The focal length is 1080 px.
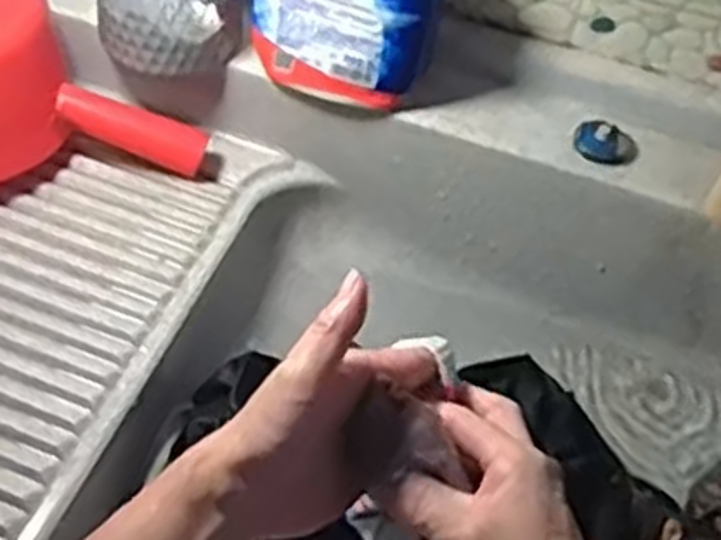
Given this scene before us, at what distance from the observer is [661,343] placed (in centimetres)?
82.8

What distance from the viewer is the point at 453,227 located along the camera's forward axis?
0.828 m

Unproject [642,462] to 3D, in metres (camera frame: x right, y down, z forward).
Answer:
(0.199, 0.135, 0.817)

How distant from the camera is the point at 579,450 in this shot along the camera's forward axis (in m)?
0.713

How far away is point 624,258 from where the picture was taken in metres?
0.791

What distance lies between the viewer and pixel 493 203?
31.56 inches

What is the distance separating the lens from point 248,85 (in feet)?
2.557

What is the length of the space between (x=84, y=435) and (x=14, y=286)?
0.129 metres

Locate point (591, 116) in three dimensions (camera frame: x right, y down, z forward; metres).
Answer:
(0.163, -0.111, 0.780)

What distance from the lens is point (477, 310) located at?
871mm

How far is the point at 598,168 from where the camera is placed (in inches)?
29.64

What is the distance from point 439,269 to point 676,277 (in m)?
0.176

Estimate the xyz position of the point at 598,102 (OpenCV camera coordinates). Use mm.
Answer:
(169, -122, 783)

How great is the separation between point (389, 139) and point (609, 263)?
0.182m

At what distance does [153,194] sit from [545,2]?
313 mm

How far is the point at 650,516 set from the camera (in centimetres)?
71.4

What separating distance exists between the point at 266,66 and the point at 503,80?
6.82 inches

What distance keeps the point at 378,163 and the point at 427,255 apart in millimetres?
93
